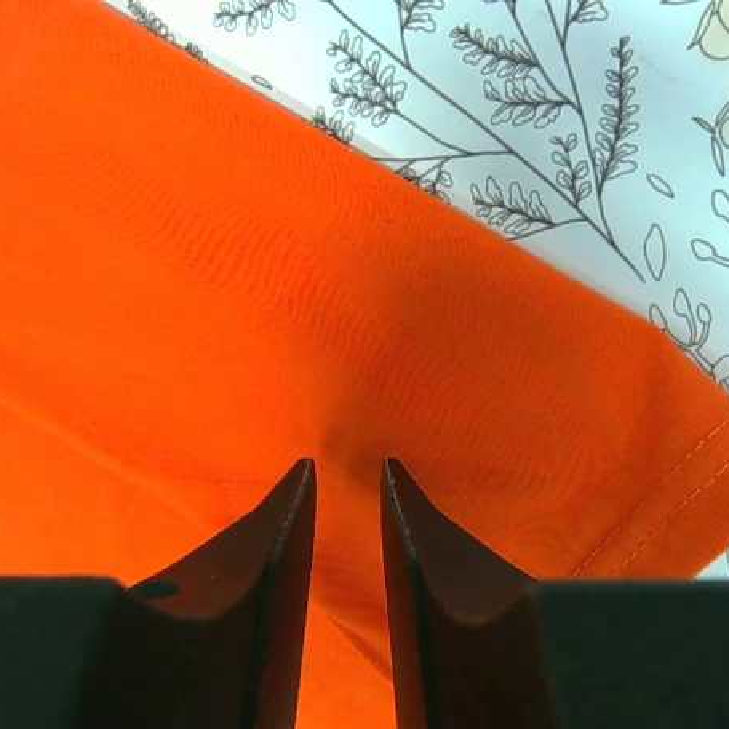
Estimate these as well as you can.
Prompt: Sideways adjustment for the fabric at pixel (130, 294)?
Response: 56 mm to the left

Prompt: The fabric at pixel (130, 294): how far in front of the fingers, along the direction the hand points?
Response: approx. 40 mm

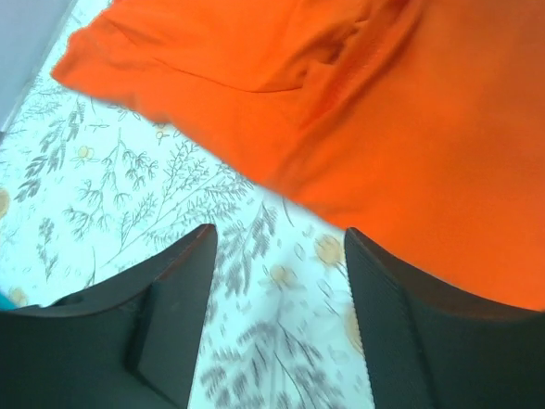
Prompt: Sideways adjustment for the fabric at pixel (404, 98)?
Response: 79 mm to the right

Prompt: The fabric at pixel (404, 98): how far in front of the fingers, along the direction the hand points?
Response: approx. 109 mm

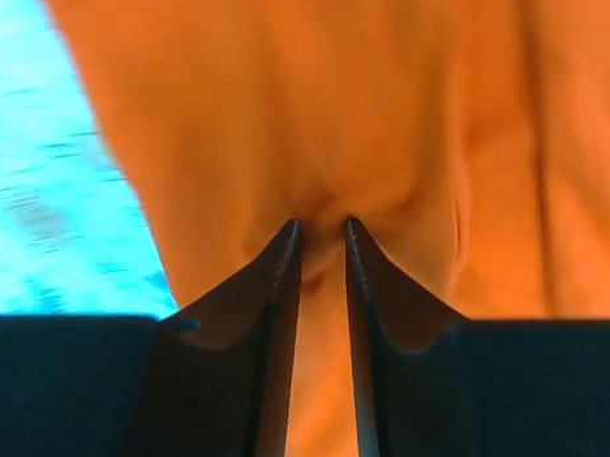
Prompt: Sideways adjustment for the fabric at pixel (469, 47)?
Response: 36 mm to the right

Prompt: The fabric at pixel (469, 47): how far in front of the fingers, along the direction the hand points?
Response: approx. 21 mm

